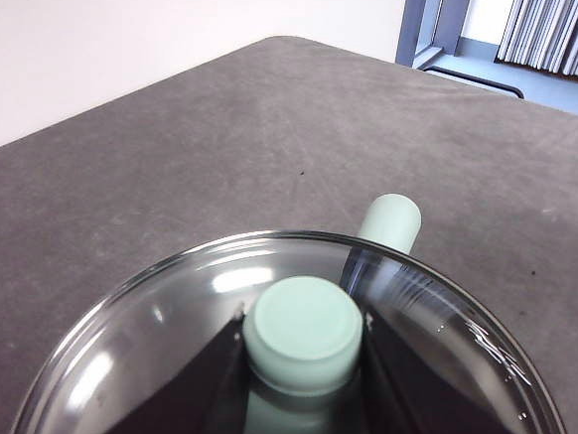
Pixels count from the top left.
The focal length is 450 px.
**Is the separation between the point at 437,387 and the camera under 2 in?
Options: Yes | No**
No

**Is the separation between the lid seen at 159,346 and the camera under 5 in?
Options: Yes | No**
No

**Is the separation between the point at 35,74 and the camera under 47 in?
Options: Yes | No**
Yes

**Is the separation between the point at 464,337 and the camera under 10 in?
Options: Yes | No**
Yes

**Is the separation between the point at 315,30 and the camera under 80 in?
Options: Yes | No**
Yes

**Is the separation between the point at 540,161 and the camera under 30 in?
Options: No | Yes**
Yes

